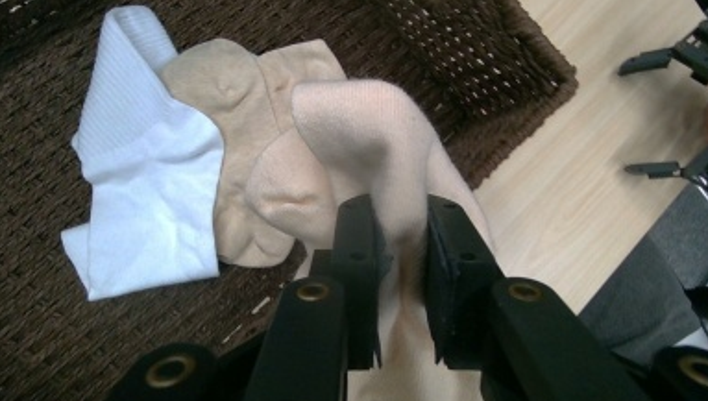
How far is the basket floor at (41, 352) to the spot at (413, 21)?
33.5 cm
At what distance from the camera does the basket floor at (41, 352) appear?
25.5 cm
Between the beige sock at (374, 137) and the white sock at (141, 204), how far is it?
22.6 cm
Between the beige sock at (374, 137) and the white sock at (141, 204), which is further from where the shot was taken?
The white sock
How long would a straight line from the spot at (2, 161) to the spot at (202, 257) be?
14.0 cm
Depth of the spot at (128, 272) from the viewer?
25.8 cm
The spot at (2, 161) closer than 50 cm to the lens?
Yep
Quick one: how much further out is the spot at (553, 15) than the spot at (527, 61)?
13.4 cm
